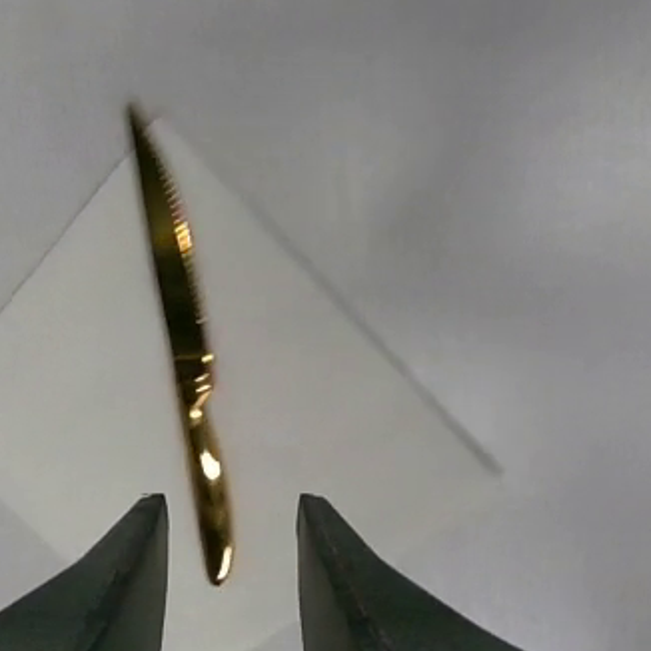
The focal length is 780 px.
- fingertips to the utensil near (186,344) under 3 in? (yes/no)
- No
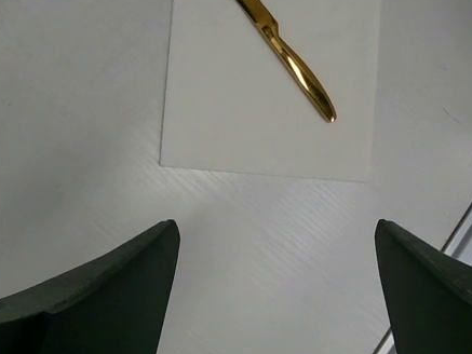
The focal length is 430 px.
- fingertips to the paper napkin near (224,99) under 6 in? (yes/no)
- No
